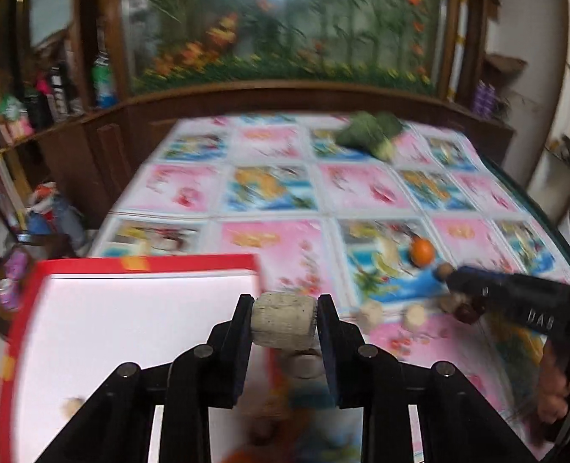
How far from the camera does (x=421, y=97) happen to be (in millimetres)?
1165

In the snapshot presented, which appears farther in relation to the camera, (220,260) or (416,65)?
(416,65)

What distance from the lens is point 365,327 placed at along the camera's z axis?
0.675 feet

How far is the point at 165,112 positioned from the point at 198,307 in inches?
49.64

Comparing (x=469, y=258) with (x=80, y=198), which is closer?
(x=469, y=258)

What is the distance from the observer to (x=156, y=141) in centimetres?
124.0

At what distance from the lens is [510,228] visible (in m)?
0.331

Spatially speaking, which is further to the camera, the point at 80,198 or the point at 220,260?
the point at 80,198

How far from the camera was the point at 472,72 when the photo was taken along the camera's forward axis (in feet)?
3.493

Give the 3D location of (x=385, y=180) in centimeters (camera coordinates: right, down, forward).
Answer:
(16.9, -8.5, 40.9)

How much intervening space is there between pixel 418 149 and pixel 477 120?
3.538ft

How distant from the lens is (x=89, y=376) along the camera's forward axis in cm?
15.0

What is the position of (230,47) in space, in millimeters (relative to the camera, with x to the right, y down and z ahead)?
(-266, -898, 1027)

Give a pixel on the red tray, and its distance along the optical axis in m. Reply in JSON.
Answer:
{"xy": [140, 264], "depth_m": 0.228}

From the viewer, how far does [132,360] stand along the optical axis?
17.2 centimetres

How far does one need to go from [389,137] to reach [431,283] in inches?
13.30

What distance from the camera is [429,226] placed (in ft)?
1.067

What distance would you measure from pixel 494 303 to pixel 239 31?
1.360 m
